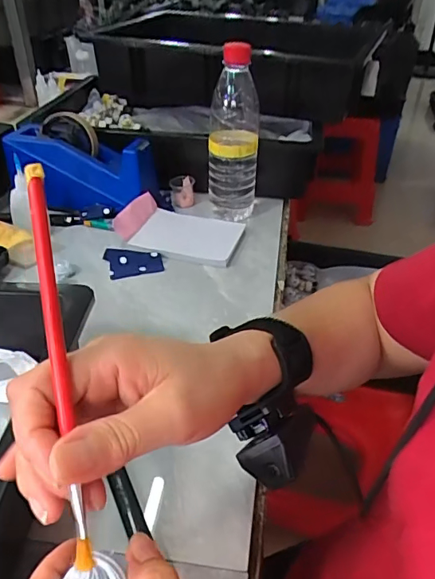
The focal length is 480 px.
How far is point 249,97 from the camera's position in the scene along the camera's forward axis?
61.3cm

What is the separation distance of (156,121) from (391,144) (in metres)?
1.949

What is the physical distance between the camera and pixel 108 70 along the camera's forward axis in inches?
32.08

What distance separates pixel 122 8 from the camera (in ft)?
2.974

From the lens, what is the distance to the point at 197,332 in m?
0.504

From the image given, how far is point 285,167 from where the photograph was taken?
679 millimetres

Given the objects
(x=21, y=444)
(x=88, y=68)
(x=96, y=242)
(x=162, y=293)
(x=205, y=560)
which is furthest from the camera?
(x=88, y=68)

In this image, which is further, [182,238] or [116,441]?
[182,238]

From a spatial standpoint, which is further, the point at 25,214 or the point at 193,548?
the point at 25,214

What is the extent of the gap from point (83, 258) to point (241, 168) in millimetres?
237

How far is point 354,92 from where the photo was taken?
0.752m

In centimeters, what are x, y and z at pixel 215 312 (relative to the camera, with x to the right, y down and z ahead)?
(-0.2, 2.6, 52.4)

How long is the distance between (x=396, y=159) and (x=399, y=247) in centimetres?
45.4

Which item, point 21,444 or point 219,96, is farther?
point 219,96

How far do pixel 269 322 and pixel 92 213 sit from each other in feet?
1.367

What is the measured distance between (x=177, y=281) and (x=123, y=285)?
0.062 m

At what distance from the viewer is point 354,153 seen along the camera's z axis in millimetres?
1867

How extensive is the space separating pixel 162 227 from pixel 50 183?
16.3 cm

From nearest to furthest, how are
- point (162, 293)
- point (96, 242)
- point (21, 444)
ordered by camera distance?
point (21, 444), point (162, 293), point (96, 242)

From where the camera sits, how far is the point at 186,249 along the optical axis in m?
0.609

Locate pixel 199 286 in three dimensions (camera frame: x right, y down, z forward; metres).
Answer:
(-0.021, -0.003, 0.567)

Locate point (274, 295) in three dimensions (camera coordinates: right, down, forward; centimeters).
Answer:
(6.6, 0.7, 55.7)

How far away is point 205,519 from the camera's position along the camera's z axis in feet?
1.120
